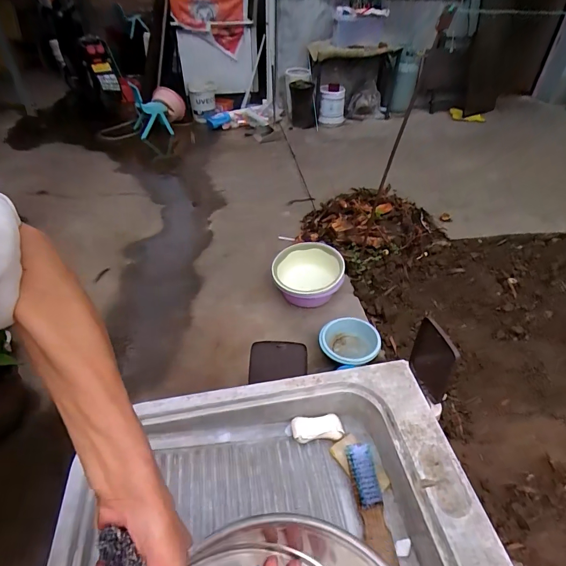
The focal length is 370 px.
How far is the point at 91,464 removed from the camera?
0.998 ft

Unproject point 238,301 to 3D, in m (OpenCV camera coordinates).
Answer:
(-0.244, 0.102, 2.061)

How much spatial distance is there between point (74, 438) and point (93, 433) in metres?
0.021

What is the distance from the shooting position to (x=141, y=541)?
0.292m

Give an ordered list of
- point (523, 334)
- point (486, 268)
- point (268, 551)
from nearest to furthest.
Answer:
point (268, 551) < point (523, 334) < point (486, 268)

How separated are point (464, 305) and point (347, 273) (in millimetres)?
667

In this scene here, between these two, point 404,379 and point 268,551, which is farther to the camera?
point 404,379

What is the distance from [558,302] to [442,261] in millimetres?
644

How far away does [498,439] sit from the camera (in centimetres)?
151.7

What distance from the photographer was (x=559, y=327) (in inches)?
76.80

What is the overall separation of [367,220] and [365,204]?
16.77 inches

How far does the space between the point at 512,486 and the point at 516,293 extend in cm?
117.0

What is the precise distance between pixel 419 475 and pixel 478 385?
1.370m

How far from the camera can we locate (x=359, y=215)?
2.483m

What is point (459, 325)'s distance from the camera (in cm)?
200.4

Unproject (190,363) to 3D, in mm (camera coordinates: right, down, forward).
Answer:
(-421, 367, 1708)

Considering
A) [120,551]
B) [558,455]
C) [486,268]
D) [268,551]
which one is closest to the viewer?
[120,551]

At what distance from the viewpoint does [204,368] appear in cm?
180.1

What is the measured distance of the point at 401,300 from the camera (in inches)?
82.09

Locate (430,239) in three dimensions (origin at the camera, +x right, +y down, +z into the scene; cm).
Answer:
(98.6, -28.8, 249.1)

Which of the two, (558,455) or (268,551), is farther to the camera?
(558,455)

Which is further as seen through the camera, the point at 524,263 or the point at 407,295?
the point at 524,263

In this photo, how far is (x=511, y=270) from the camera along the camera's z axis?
2.313 meters
